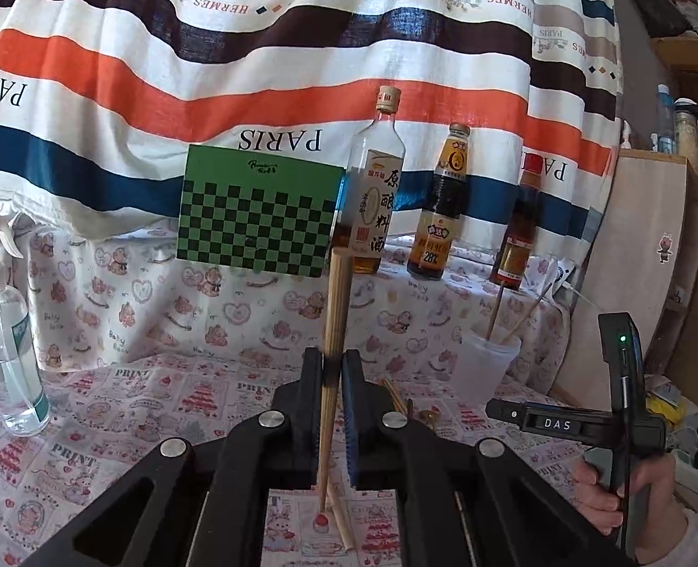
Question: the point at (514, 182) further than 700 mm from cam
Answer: nope

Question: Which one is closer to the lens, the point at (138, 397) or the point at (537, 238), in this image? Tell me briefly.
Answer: Looks like the point at (138, 397).

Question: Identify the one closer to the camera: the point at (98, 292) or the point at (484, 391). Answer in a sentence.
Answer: The point at (98, 292) is nearer the lens.

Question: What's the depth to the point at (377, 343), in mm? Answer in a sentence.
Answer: The depth is 452 mm.

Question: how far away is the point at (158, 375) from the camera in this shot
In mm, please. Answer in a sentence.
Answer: It's about 328 mm away.

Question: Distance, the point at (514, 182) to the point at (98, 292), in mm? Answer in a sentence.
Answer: It comes to 627 mm.

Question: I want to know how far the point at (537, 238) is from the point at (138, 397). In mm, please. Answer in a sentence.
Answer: My estimate is 668 mm.

